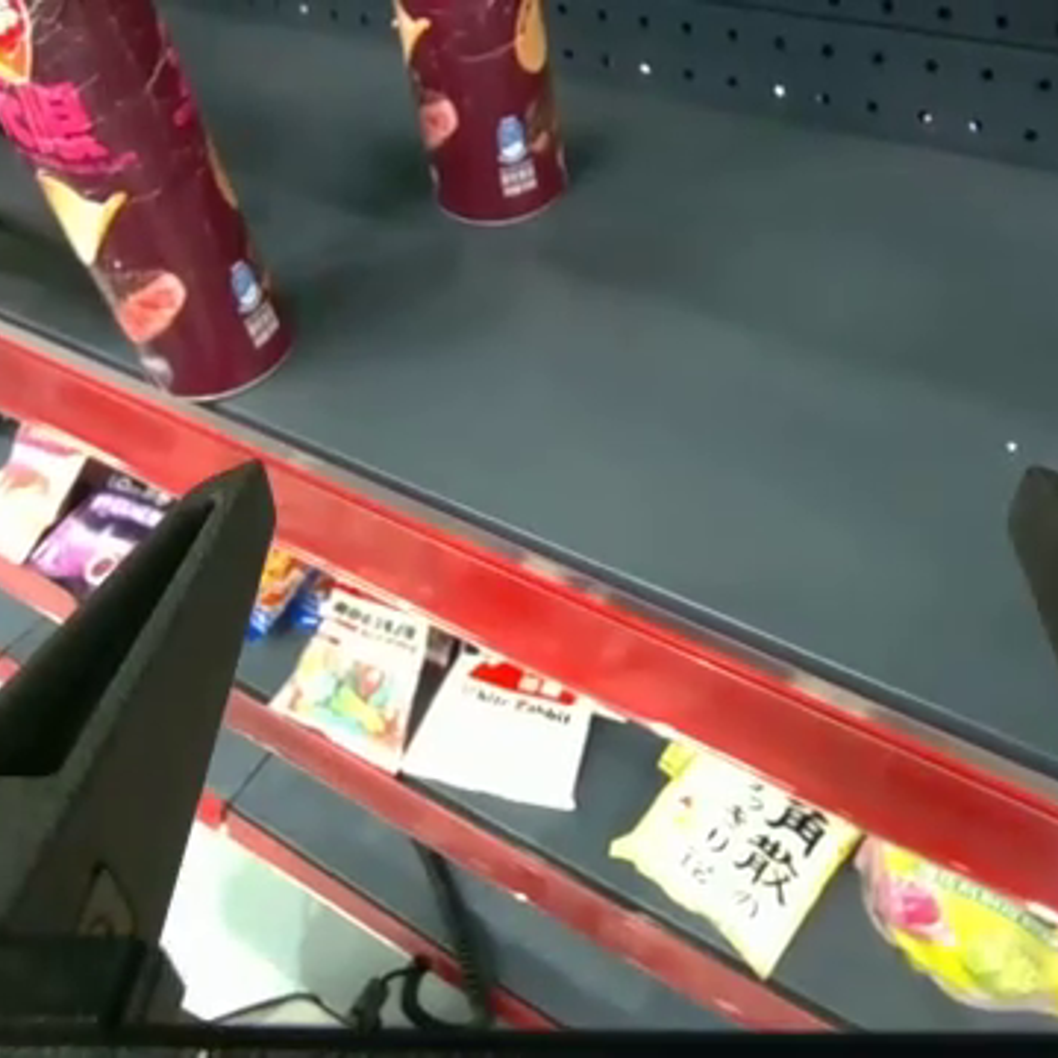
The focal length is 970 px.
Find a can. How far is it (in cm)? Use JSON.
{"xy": [74, 63], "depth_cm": 28.4}
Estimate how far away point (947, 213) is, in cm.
42.9
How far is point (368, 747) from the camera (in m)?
0.750
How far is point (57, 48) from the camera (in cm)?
28.0
